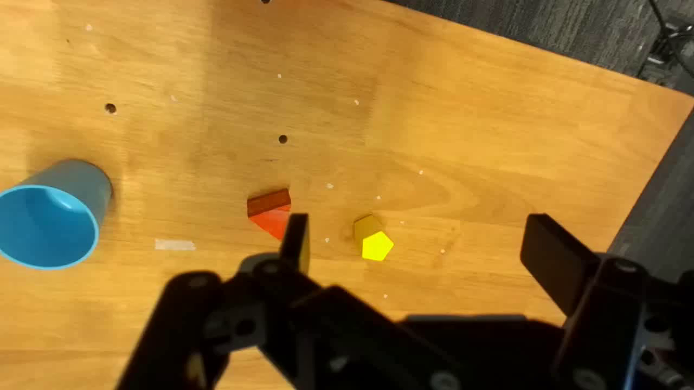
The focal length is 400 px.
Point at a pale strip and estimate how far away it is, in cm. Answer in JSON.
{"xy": [174, 244], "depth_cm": 45.3}
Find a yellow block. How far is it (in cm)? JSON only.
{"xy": [373, 239], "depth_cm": 47.5}
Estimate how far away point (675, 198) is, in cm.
156.1
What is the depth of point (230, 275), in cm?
48.7
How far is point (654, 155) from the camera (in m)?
0.554
